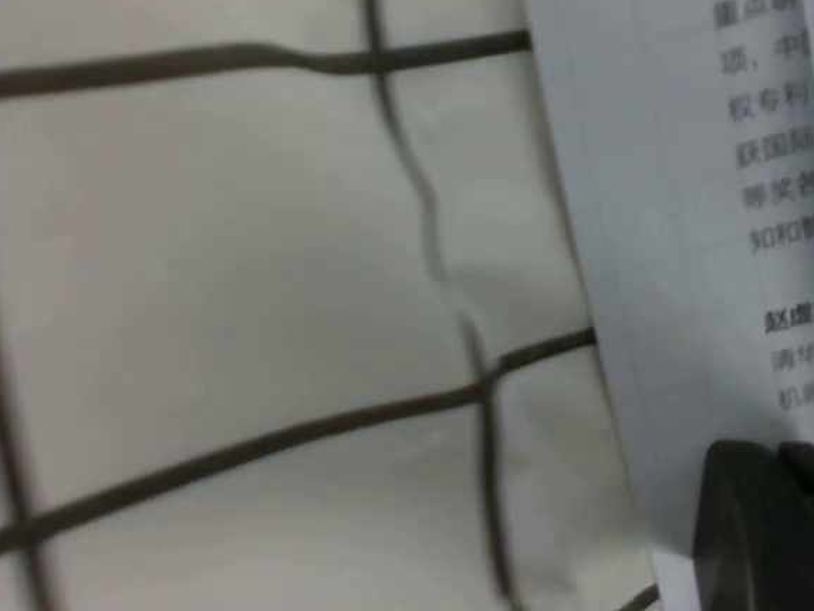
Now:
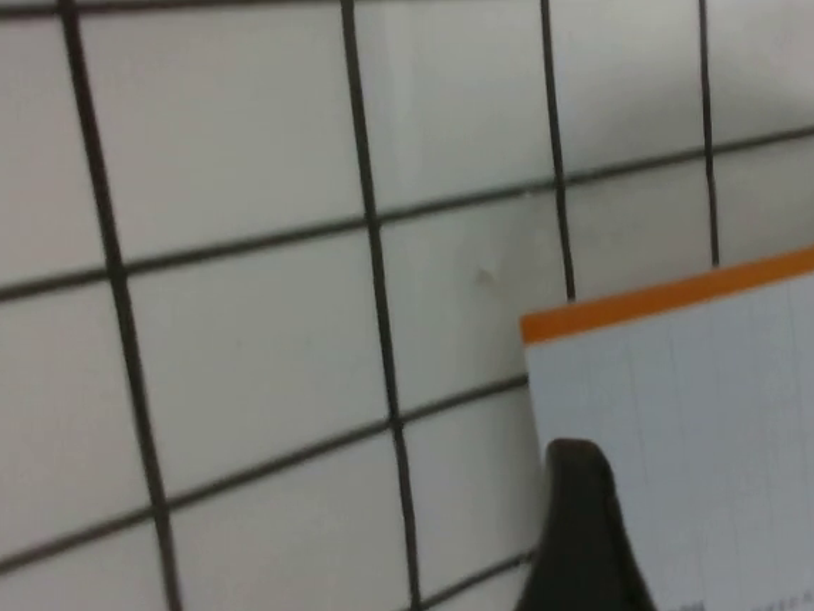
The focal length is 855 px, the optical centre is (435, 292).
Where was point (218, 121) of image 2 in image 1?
out of view
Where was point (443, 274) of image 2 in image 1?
out of view
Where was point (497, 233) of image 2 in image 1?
out of view
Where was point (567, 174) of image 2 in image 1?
out of view
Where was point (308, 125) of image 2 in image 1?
out of view
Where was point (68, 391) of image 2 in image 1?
out of view
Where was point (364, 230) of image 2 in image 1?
out of view
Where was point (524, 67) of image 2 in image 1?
out of view
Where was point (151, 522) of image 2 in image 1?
out of view
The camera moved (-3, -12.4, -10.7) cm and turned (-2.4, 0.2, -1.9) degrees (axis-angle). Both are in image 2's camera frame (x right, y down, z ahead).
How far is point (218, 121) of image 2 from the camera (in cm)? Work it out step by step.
Same point in image 1: out of view, so can't triangulate
Depth by eye ≈ 19.3 cm
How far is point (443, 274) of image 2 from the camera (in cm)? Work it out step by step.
Same point in image 1: out of view, so can't triangulate
Depth by eye ≈ 22.8 cm
